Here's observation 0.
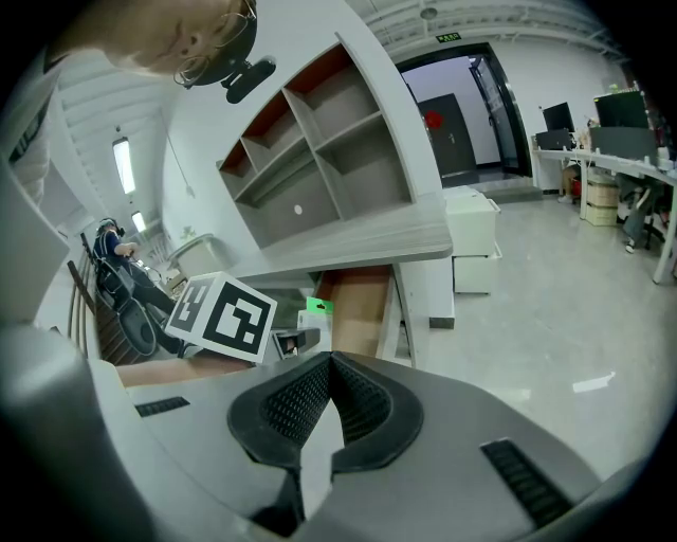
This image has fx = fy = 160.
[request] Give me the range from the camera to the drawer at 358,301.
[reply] roughly 36.2 cm
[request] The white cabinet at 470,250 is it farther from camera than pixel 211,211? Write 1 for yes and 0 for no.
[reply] 0
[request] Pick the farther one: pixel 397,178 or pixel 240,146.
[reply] pixel 240,146
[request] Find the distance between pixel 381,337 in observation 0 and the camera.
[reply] roughly 23.2 cm
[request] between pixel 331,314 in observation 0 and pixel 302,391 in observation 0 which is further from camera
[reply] pixel 331,314 in observation 0
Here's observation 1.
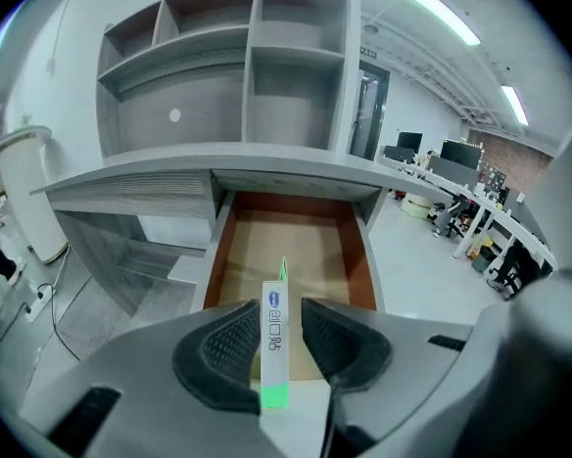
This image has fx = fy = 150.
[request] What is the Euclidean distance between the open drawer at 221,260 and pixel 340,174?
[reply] roughly 15.8 cm
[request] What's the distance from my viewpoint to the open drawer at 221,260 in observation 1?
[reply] roughly 16.9 cm
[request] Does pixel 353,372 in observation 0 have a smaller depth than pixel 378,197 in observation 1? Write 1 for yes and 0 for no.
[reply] 1
